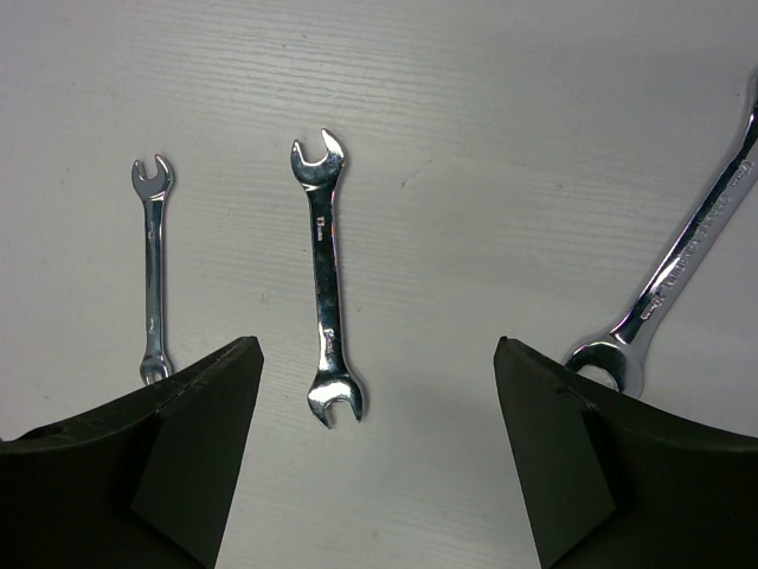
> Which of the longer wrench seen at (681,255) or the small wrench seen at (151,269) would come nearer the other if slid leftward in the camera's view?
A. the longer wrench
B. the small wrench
A.
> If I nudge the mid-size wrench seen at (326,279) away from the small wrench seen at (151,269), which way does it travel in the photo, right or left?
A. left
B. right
B.
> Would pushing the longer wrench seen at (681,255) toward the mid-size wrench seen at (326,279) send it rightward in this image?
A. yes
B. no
B.
